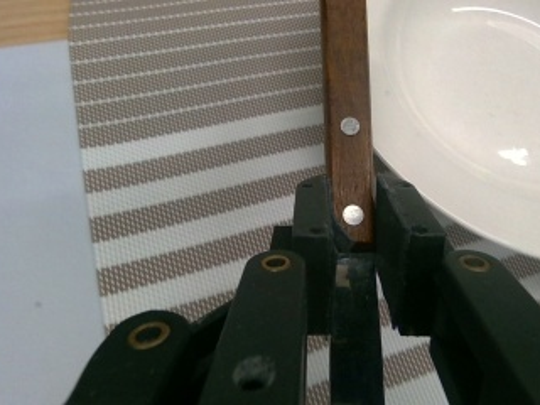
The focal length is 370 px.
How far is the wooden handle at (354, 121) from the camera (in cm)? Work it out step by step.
Real size ≈ 1.3 cm
Edge pixels: (326, 123), (370, 121)
Size in the image = √((370 - 326)² + (123 - 121)²) = 44 px
Distance = focal length · real size / size in the image = 370 · 1.3 / 44 = 10.9 cm
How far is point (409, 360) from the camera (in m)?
0.151
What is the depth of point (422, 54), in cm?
20.3
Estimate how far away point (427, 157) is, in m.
0.156
